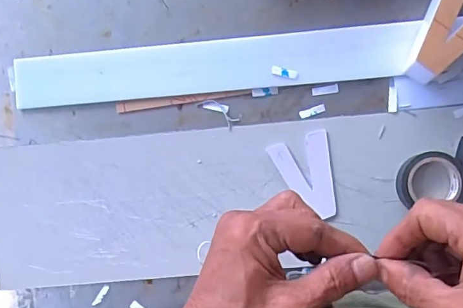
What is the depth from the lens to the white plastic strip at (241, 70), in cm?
45.9
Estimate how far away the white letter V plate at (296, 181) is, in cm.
44.9
